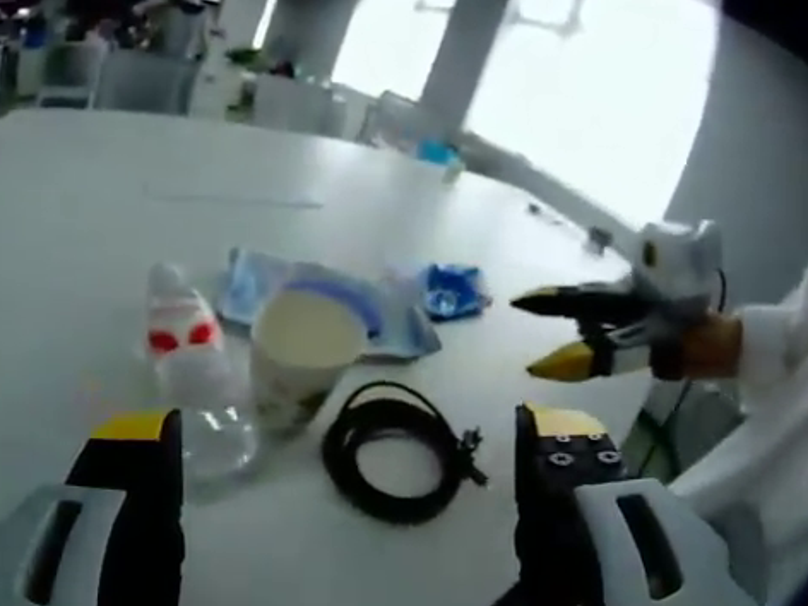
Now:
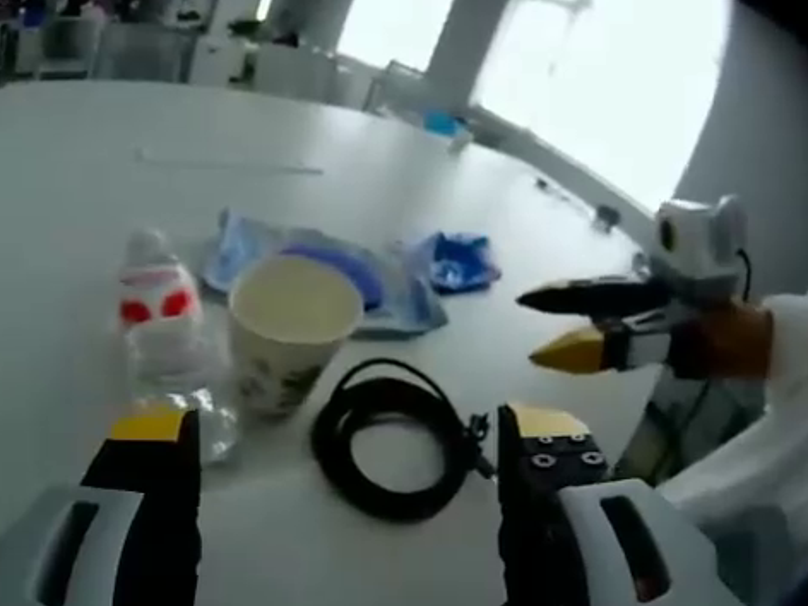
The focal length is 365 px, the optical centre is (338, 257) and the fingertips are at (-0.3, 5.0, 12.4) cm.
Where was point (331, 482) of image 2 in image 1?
[339, 489]
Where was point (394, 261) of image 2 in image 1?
[391, 291]
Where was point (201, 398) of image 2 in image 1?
[225, 415]
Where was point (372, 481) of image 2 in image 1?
[376, 488]
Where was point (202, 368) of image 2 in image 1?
[226, 390]
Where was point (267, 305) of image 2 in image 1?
[283, 334]
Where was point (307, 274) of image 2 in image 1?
[316, 306]
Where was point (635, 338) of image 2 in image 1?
[619, 351]
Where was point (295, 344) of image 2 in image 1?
[307, 369]
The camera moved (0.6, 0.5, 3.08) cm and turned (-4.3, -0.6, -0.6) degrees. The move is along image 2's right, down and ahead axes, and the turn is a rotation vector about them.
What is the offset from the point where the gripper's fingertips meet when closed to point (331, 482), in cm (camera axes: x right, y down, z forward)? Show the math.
Match in image 1: (339, 489)
Lens distortion: too large to triangulate
Depth ≈ 18.3 cm
Right of the camera ≈ -0.4 cm
Down from the camera ≈ 13.0 cm
From the fingertips = (right, down, depth) − fingertips = (-0.4, 13.0, 18.3) − (-0.3, 5.0, 12.4) = (-0.1, 8.0, 5.9) cm
Between the fingers? no
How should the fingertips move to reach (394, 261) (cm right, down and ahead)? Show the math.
Match in image 1: (391, 291)
Lens distortion: small
With the camera's turn undone = (391, 291) rotated by (4.3, 0.6, 0.6) degrees = (394, 264)
Disparity in y = 264 − 261 = 3 px, too small to triangulate
Depth ≈ 37.9 cm
Right of the camera = (x − centre x) × depth / focal length = (394 − 338) × 37.9 / 365 = 5.8 cm
Down from the camera = (y − centre y) × depth / focal length = (261 − 257) × 37.9 / 365 = 0.4 cm
From the fingertips = (right, down, depth) − fingertips = (5.8, 0.4, 37.9) − (-0.3, 5.0, 12.4) = (6.1, -4.6, 25.5) cm
Between the fingers? no
